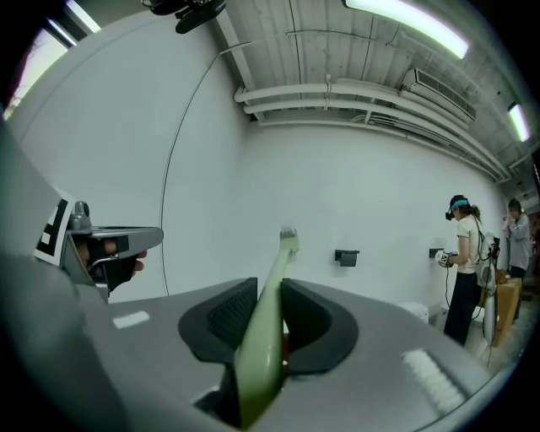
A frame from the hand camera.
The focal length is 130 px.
Query: Which lies at the greater depth: the spot at pixel <290, 97> or the spot at pixel <154, 255>?
Result: spot at pixel <290, 97>
Query: Which lies at the greater depth: the spot at pixel <206, 180> or the spot at pixel <235, 132>?
Result: spot at pixel <235, 132>
Query: Which lies at the greater depth: the spot at pixel <213, 227> or the spot at pixel <310, 139>?
Result: spot at pixel <310, 139>
